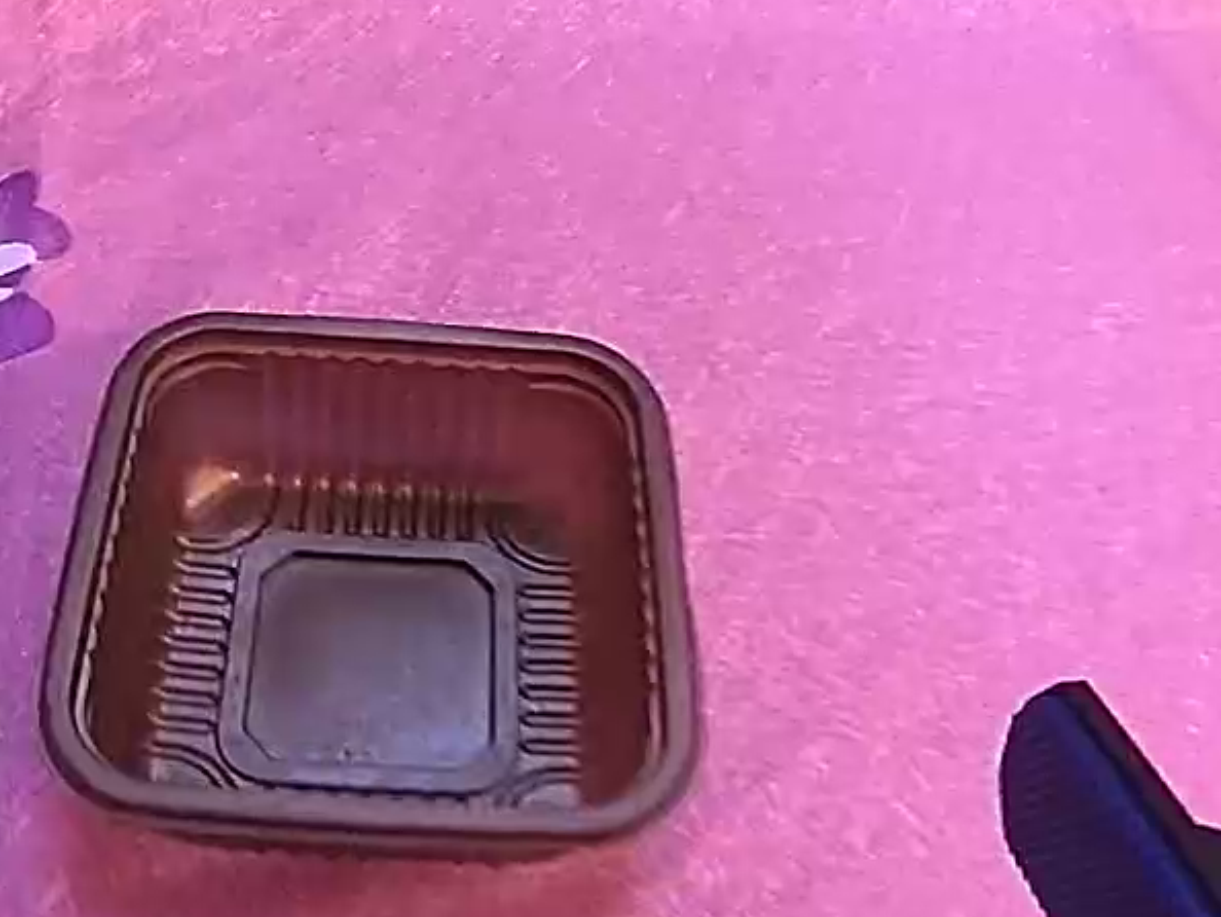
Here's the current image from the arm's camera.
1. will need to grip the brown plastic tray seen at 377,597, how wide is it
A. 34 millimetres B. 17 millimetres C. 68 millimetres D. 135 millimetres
C
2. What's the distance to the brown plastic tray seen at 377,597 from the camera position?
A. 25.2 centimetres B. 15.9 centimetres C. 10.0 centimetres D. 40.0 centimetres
B
